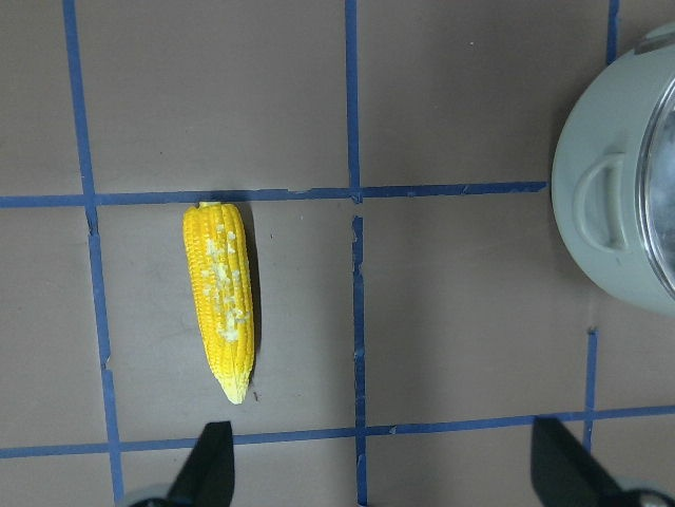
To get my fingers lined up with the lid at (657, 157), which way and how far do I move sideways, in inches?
right by 8.1
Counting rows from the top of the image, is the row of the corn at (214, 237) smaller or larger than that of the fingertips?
smaller
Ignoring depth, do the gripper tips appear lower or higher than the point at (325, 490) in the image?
higher
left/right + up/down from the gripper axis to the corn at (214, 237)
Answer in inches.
left by 4.6 / up by 1.8
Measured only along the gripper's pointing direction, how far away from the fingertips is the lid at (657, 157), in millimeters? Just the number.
192
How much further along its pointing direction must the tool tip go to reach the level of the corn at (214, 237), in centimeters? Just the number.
24.7
